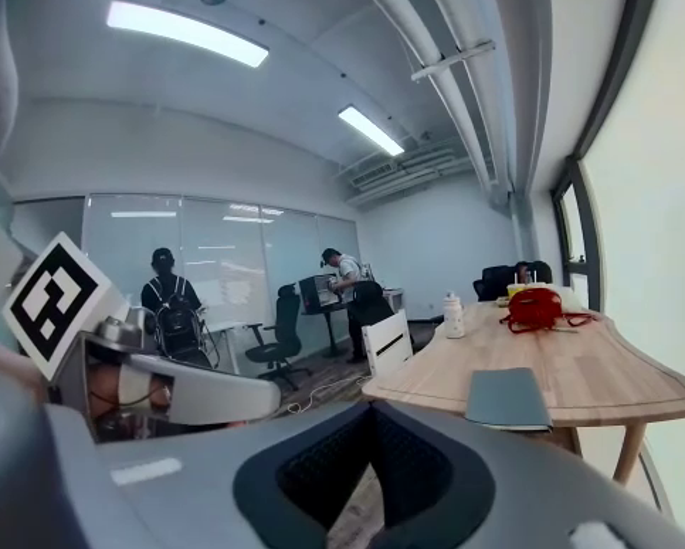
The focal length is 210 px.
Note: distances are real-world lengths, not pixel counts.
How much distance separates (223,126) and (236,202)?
46.25 inches

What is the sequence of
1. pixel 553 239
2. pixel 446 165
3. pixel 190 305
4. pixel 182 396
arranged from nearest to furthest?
pixel 182 396 < pixel 190 305 < pixel 553 239 < pixel 446 165

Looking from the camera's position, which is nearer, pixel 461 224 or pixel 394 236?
pixel 461 224

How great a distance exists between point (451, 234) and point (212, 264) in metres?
3.613

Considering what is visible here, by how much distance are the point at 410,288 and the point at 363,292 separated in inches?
110.91

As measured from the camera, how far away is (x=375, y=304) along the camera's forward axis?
4.901ft

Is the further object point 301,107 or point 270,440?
point 301,107

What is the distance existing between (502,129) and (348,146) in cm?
273.9

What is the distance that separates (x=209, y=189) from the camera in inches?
97.48

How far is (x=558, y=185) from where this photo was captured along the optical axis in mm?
1446

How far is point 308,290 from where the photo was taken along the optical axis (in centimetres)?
302.6

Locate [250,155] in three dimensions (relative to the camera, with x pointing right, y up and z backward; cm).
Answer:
(-138.6, 176.2, -292.6)

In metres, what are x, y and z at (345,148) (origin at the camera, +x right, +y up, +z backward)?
(0.006, 2.185, -3.473)

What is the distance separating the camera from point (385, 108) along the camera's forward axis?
249.2 cm

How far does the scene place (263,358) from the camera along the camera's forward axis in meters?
2.118

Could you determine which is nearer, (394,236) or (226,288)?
(226,288)

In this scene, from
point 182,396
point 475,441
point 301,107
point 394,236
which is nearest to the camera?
point 475,441

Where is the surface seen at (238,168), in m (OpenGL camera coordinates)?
(-1.469, 1.495, -2.788)

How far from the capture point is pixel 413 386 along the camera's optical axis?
18.15 inches

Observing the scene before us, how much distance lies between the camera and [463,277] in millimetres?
3282

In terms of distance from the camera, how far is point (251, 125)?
2.730 m

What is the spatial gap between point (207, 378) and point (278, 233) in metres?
3.273

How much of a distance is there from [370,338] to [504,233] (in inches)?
129.37
